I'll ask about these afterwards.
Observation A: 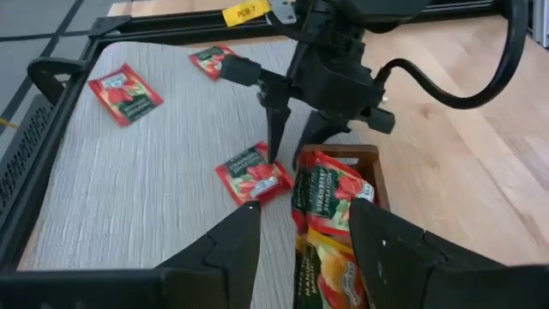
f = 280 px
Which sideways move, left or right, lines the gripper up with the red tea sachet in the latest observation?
left
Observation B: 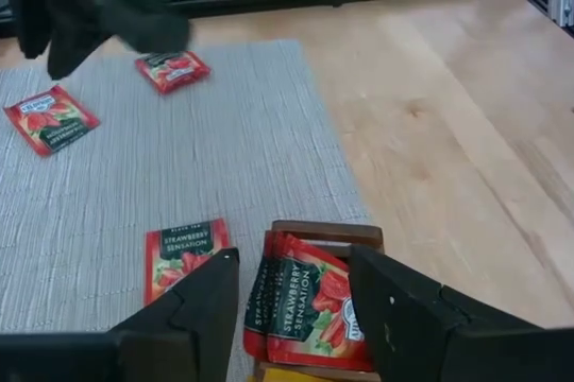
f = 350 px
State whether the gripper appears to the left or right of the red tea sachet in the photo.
right
